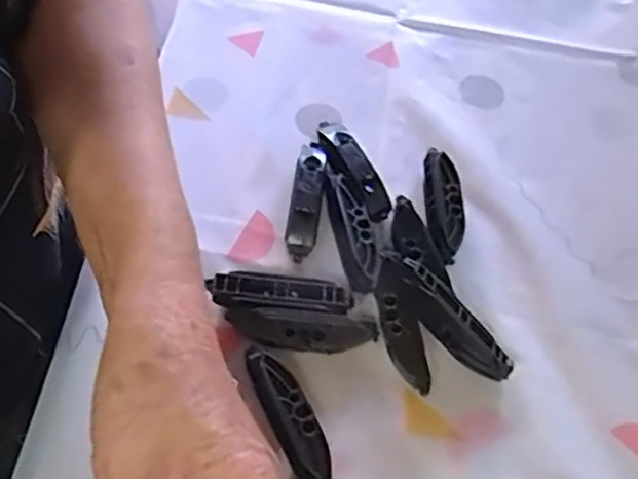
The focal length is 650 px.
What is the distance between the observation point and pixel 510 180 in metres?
0.435

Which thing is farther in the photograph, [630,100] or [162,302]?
[630,100]

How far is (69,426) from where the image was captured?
0.326 meters

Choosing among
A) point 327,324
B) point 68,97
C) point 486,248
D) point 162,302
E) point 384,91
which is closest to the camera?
point 162,302

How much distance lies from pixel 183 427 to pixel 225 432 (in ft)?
0.049

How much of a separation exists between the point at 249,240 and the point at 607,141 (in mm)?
259

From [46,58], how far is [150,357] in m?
0.163

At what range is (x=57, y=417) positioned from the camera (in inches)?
13.03

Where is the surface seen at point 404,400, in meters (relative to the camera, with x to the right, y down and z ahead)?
(0.045, 0.086, 0.354)

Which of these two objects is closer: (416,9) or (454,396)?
(454,396)

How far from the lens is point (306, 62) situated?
472mm

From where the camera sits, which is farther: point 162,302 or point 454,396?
point 454,396

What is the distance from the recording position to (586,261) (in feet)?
1.362

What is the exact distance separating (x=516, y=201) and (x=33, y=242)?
0.294m

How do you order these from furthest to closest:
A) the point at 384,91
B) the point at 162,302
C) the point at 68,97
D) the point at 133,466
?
the point at 384,91 > the point at 68,97 > the point at 162,302 > the point at 133,466

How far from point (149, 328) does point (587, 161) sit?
1.098ft

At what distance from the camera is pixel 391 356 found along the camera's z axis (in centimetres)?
36.3

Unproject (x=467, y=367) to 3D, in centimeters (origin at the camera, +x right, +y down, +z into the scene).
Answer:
(8.2, 7.0, 36.6)

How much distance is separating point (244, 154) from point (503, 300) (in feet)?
0.609

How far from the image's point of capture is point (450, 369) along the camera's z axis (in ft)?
1.193

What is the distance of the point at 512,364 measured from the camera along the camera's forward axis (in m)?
0.364

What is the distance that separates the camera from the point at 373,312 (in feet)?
1.257

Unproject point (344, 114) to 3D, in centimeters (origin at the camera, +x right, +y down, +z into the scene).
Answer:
(1.7, -8.6, 44.9)
